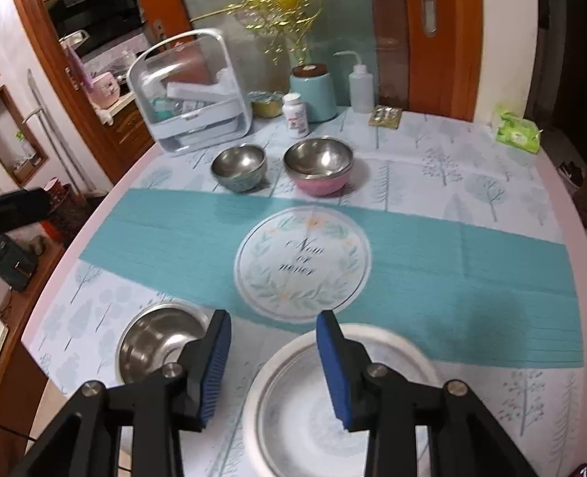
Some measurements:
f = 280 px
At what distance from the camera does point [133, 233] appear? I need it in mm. 502 mm
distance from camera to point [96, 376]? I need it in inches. 12.4 in
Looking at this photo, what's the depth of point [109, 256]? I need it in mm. 472 mm
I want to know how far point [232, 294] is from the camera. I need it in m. 0.382 m
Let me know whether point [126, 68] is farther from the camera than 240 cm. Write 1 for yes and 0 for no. 0
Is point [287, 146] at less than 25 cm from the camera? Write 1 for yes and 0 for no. 0
